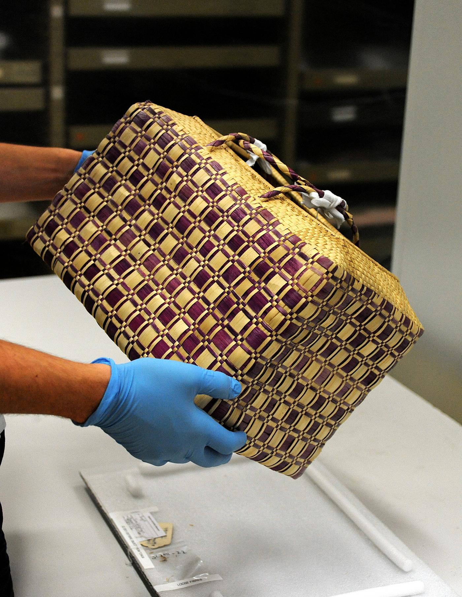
Give me the depth of the blue nitrile glove at 166,412. Answer in metres. Use a full sentence. -> In this image, the depth of the blue nitrile glove at 166,412 is roughly 1.31 meters.
what is distance of the white foam rod at 357,514 to the camera
Answer in metres. Use a full sentence. -> The range from the camera to the white foam rod at 357,514 is 1.57 meters.
Looking at this photo, what's the depth of the basket's braided handle at 299,186 (metres)? Use a full sentence. -> The camera's distance to the basket's braided handle at 299,186 comes out to 1.41 meters.
From this photo, how wide is the white fabric tie on handle at 325,206 (metres)? Use a full sentence. -> The width across the white fabric tie on handle at 325,206 works out to 0.03 meters.
Find the true width of the blue nitrile glove at 166,412. Answer in metres. Use a full sentence. -> The physical width of the blue nitrile glove at 166,412 comes out to 0.12 meters.
Quick one: depth of the woven pandanus basket at 227,278 (metres)? Use a full sentence. -> The woven pandanus basket at 227,278 appears at a camera distance of 1.34 meters.
